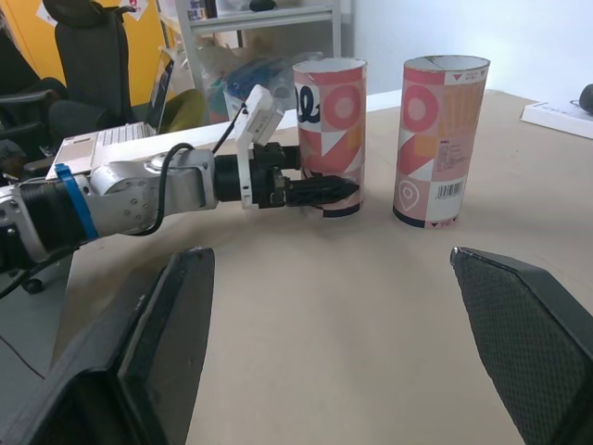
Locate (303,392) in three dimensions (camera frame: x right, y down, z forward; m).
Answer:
(0.003, 0.104, 0.224)

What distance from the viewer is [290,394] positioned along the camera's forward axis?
0.22m

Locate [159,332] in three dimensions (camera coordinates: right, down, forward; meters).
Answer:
(-0.024, 0.019, 0.063)

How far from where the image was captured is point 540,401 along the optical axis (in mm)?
67

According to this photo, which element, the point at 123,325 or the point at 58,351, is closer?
the point at 123,325

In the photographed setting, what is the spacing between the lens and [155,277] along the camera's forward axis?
7.5 cm

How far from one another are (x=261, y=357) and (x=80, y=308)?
173mm

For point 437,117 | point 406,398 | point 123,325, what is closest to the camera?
point 123,325

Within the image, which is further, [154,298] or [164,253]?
[164,253]

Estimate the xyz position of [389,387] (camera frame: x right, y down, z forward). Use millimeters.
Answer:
(56, 100, 220)

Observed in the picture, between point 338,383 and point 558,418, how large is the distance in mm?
178

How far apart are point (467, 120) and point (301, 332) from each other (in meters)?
0.22

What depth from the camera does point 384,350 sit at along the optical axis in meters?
0.24

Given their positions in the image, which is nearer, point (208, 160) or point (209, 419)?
point (209, 419)

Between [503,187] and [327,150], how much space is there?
0.21m

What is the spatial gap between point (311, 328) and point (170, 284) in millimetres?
205

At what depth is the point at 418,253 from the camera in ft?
1.06

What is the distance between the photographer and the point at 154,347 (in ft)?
0.20

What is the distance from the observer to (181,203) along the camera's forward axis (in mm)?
353

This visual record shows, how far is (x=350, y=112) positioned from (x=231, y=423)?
0.884ft

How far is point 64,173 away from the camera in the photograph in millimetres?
308

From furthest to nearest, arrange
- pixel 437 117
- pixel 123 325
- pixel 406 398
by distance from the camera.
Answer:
1. pixel 437 117
2. pixel 406 398
3. pixel 123 325

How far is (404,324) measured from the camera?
25.9cm
